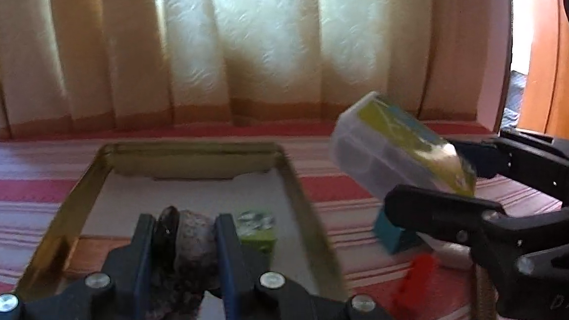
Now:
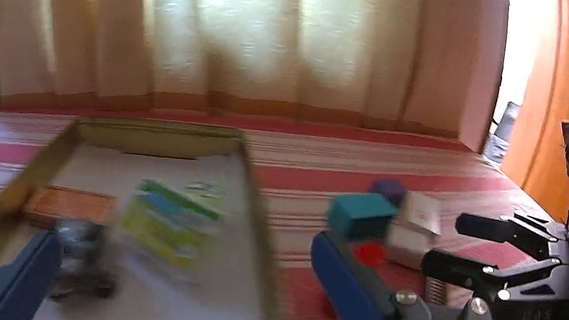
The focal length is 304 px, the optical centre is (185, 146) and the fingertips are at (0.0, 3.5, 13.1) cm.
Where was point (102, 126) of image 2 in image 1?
[129, 154]
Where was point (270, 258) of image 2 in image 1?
[340, 280]
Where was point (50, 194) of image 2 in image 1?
[84, 246]
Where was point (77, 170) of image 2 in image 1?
[109, 206]
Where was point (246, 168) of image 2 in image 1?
[291, 183]
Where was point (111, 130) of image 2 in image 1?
[139, 157]
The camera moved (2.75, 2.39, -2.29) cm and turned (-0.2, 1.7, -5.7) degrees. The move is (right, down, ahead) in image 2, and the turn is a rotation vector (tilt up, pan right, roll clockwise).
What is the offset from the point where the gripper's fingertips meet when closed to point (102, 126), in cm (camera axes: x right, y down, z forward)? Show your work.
Same point in image 1: (129, 154)
Lens distortion: small
With the camera's turn undone = (129, 154) rotated by (0.2, -1.7, 5.7) degrees = (119, 147)
Parallax in y = 147 − 126 = 21 px
Pixels from centre = 147 − 146 = 1 px
Depth = (focal length × move down − pixels from centre × move ahead) ÷ parallax = (304 × 2.39 − 1 × (-2.29)) ÷ 21 = (726.56 − (-2.29)) ÷ 21 = 728.85 ÷ 21 = 34.7 cm
Right of the camera ≈ -9.7 cm
Down from the camera ≈ -2.4 cm
From the fingertips = (right, down, depth) − fingertips = (-9.7, -2.4, 34.7) − (0.0, 3.5, 13.1) = (-9.7, -5.9, 21.6) cm
Is that point where the fingertips would close? no
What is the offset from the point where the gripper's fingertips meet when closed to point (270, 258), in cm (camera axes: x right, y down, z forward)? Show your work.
Same point in image 1: (340, 280)
Lens distortion: too large to triangulate
Estimated depth ≈ 18.2 cm
Right of the camera ≈ 5.5 cm
Down from the camera ≈ 7.3 cm
From the fingertips = (right, down, depth) − fingertips = (5.5, 7.3, 18.2) − (0.0, 3.5, 13.1) = (5.5, 3.8, 5.1) cm
Is that point where the fingertips would close? no
